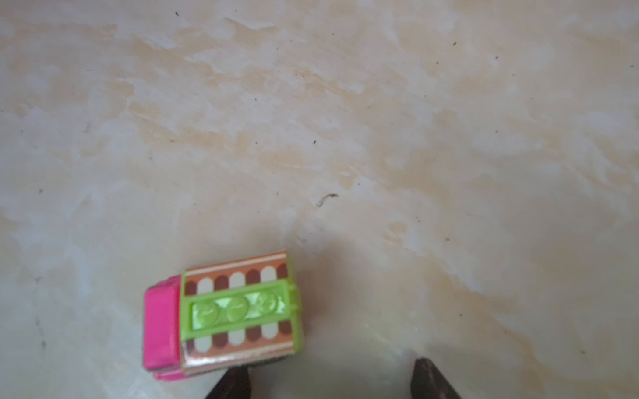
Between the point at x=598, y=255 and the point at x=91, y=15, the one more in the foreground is the point at x=598, y=255.
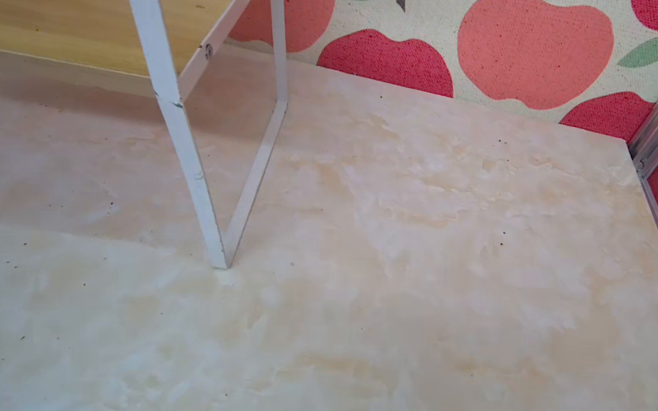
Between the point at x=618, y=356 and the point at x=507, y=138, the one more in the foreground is the point at x=618, y=356.
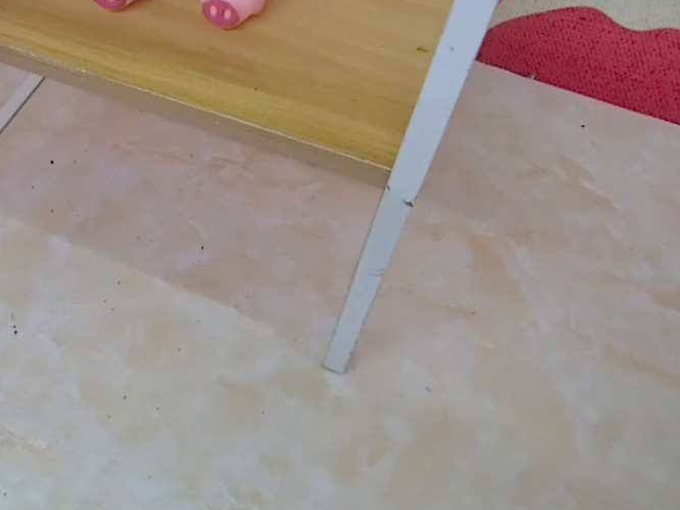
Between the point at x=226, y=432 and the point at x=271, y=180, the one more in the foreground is the point at x=226, y=432.
